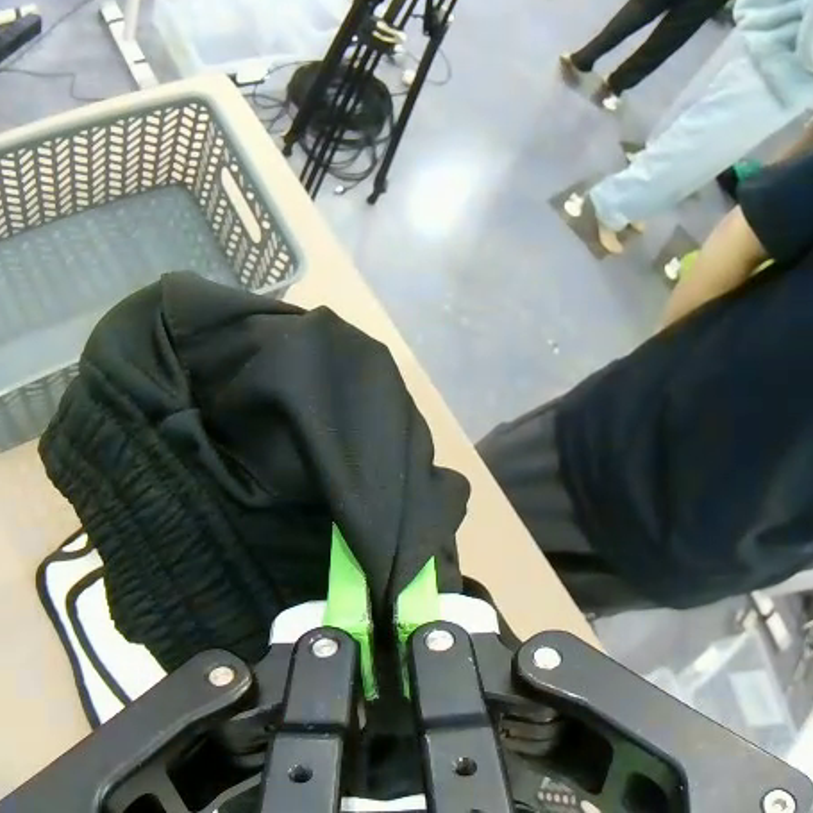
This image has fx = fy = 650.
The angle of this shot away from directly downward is 31 deg.
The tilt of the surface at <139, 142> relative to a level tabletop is 88 deg.
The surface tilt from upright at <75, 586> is 51 deg.
